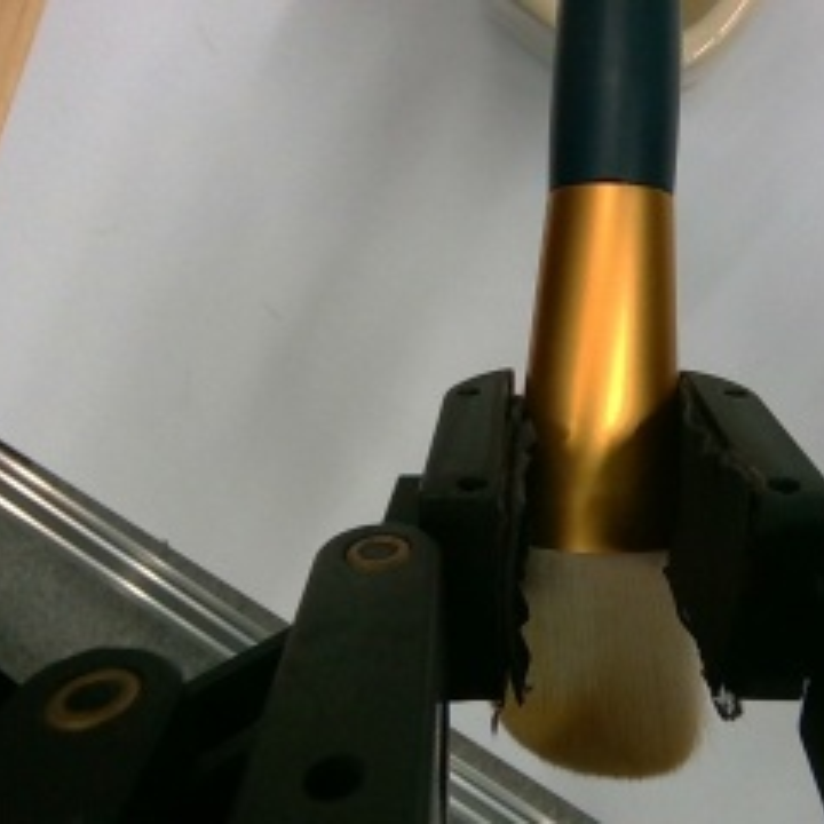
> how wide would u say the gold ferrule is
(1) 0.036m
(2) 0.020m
(2) 0.020m
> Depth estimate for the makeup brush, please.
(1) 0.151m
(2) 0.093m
(2) 0.093m
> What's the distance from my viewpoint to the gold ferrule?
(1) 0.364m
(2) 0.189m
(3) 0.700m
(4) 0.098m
(4) 0.098m
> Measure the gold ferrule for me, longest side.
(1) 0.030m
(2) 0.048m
(2) 0.048m
